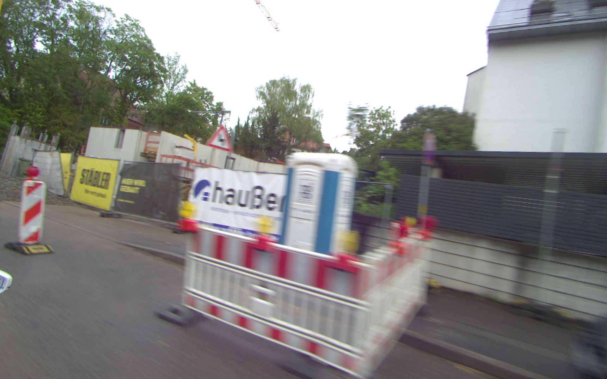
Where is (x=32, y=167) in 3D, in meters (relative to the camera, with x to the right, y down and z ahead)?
(-14.75, -1.61, 16.92)

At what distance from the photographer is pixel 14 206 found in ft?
33.0

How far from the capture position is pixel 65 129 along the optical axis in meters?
28.0

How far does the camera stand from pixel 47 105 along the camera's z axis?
91.7ft

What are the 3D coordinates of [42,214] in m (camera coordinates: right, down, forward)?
(-7.85, 0.47, 9.34)

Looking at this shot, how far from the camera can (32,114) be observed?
25.8m

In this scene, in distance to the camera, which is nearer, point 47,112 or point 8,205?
point 8,205

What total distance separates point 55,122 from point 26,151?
34.4 ft

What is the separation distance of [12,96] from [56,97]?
11269 millimetres

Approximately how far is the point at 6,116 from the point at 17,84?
2.56m

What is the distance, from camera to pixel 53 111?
1067 inches

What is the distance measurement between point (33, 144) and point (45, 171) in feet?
22.4

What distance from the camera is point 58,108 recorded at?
2753 cm

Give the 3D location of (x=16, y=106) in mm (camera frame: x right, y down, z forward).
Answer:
(-25496, -7795, 27611)

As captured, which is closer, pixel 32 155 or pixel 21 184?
pixel 21 184

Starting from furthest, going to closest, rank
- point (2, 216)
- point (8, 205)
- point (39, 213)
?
point (8, 205) → point (39, 213) → point (2, 216)

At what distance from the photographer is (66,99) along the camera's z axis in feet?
103

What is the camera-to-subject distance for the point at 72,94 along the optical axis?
92.8ft

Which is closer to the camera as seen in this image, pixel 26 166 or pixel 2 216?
pixel 2 216

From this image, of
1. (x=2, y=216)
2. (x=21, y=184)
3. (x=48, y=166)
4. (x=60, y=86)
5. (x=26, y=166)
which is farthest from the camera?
(x=60, y=86)

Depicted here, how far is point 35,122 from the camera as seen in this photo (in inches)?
1031

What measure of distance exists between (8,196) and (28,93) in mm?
20587

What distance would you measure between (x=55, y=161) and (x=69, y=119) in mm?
18181
